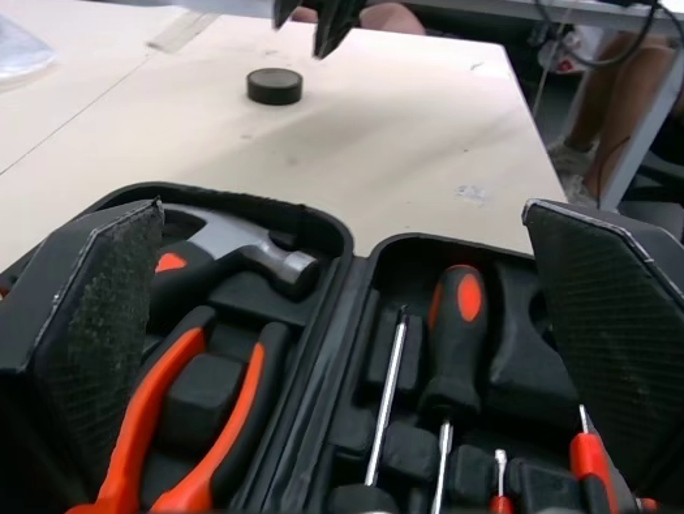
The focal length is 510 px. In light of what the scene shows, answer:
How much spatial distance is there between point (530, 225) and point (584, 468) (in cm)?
11.5

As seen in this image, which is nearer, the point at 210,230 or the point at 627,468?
the point at 627,468

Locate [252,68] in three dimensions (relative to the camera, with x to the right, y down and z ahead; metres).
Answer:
(-0.093, -0.195, 0.526)

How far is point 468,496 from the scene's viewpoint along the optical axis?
0.161 meters

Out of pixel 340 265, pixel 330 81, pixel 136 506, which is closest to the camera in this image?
pixel 136 506

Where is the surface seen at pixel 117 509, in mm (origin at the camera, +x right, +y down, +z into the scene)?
(-66, 75, 148)

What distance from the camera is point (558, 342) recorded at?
0.089m

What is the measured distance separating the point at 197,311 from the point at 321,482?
0.296 feet

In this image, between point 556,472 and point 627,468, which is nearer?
point 627,468

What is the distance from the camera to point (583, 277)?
0.266 feet

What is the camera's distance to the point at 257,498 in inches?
6.04

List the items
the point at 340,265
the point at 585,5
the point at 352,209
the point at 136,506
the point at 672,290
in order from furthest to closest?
the point at 585,5
the point at 352,209
the point at 340,265
the point at 136,506
the point at 672,290

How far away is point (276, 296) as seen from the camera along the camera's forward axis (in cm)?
23.4

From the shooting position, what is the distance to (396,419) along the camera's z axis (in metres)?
0.193

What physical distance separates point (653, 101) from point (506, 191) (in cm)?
97.4

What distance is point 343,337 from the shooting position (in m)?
0.206

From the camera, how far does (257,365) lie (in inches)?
7.49

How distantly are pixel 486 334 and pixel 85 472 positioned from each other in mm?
183

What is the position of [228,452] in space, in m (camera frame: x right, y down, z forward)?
(-0.036, 0.062, 0.163)

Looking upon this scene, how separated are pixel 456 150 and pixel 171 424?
0.318 m

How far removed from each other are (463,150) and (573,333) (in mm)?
353

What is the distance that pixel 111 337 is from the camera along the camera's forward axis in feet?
0.233

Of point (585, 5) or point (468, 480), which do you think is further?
point (585, 5)
